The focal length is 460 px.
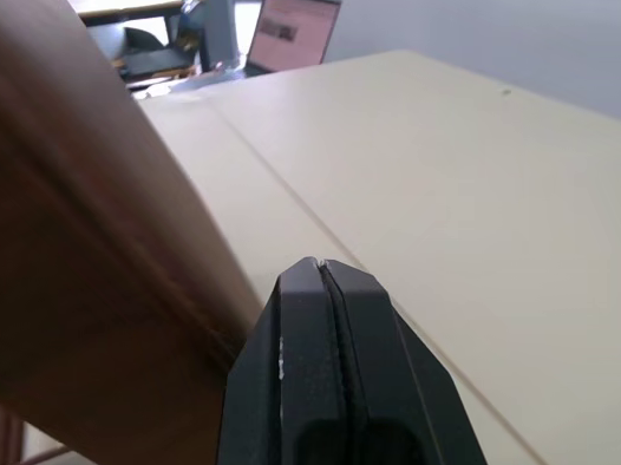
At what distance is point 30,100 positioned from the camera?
0.07 m

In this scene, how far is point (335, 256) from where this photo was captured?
0.35 metres

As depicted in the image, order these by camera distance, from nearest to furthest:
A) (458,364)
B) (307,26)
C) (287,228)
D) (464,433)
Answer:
(464,433) → (458,364) → (287,228) → (307,26)

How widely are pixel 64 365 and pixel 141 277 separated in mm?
19

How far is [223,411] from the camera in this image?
0.06 metres

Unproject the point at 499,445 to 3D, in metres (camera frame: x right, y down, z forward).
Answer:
(0.089, 0.101, 0.221)

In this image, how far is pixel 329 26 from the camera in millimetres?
1021

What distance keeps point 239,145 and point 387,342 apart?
0.49 meters

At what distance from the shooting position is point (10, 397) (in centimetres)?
6.8

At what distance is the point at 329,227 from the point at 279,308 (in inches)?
12.40

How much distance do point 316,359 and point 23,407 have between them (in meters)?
0.05

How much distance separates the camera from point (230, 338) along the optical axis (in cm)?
8.1

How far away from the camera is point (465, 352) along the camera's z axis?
0.873ft

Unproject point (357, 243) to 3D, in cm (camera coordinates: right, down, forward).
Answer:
(3.6, 0.9, 36.2)

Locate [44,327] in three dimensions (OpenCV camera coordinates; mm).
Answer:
(-39, 14, 64)

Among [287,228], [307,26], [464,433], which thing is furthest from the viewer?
[307,26]

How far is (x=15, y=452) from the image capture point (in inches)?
6.67

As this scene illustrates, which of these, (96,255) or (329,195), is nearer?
(96,255)

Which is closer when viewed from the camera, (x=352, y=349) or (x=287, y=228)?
(x=352, y=349)

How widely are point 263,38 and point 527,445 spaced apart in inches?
48.34

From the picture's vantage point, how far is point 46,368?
0.221ft
